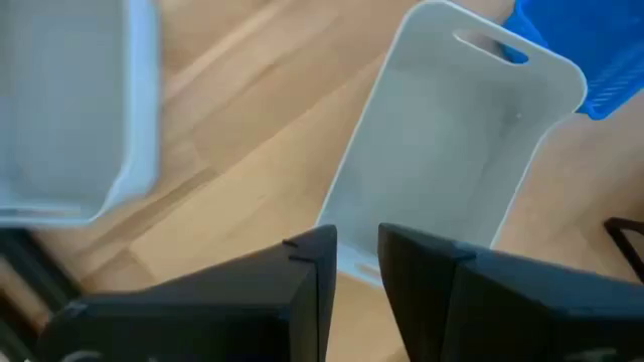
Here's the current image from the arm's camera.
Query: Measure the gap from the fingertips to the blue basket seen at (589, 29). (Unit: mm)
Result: My estimate: 346 mm.
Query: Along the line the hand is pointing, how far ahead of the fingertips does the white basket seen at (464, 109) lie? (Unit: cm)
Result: Around 20.5 cm forward.
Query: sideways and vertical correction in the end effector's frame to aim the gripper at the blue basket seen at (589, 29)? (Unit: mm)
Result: Shift 235 mm right and 89 mm up.
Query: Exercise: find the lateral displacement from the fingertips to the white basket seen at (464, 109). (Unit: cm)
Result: Something like 11.6 cm right.
